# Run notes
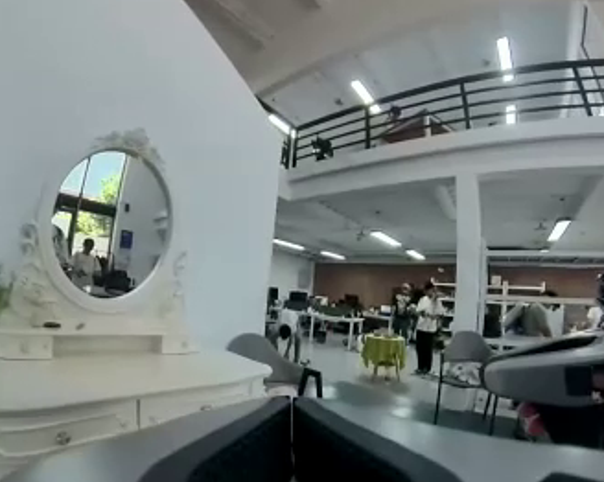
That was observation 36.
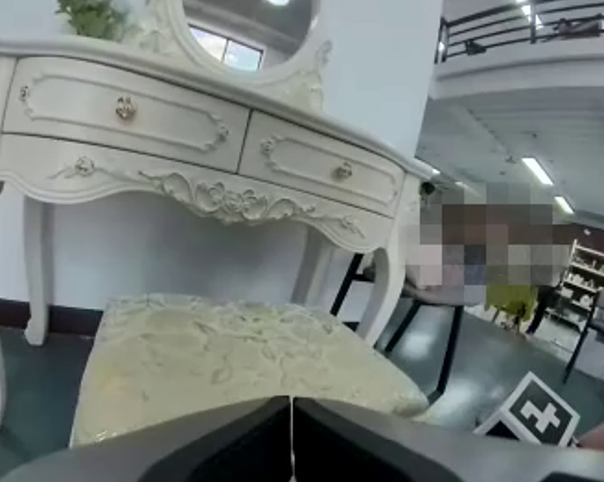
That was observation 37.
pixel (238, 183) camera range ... 0.49 metres.
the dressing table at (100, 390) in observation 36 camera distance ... 0.53 metres.
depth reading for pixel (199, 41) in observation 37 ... 0.72 metres.
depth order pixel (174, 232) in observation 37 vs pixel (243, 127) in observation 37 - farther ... Pixel (174, 232) in observation 37.
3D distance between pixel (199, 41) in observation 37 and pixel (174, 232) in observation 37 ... 0.60 metres.
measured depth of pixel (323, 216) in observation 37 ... 0.57 metres.
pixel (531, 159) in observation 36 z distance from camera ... 2.24 metres.
